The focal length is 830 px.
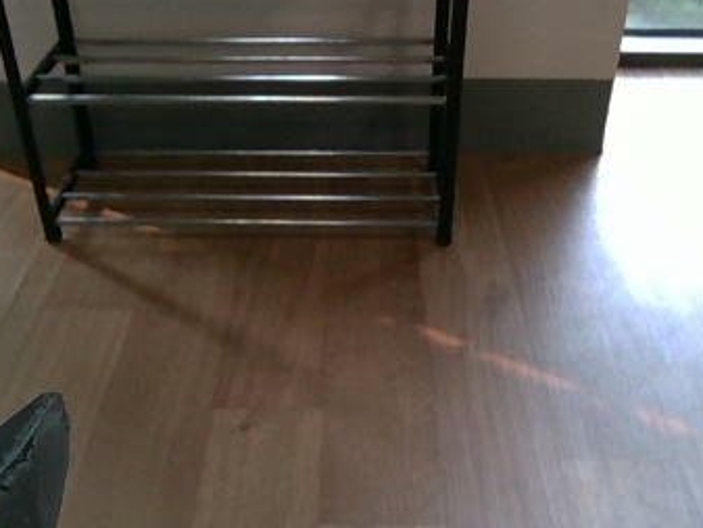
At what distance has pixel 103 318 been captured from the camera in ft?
2.976

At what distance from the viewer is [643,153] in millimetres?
1251

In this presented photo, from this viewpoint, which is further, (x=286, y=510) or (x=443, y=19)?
(x=443, y=19)

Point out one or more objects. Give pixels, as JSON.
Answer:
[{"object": "shoe rack", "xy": [240, 103]}]

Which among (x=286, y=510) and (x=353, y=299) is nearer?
(x=286, y=510)

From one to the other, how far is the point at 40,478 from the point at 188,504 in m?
0.654

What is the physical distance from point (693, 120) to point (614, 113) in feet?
0.416

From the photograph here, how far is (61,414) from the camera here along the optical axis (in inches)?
3.85

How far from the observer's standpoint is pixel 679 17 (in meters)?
1.520

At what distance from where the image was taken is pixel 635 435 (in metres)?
0.767

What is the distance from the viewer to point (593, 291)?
0.952m

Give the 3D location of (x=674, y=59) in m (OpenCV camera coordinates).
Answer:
(0.596, -0.378, 1.519)

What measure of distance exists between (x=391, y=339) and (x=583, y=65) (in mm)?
514

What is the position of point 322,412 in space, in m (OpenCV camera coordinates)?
(-0.028, 0.140, 0.794)

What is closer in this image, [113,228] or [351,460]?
[351,460]

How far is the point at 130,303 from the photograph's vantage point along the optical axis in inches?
36.60

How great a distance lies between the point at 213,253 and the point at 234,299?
3.99 inches

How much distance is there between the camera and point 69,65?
3.756ft
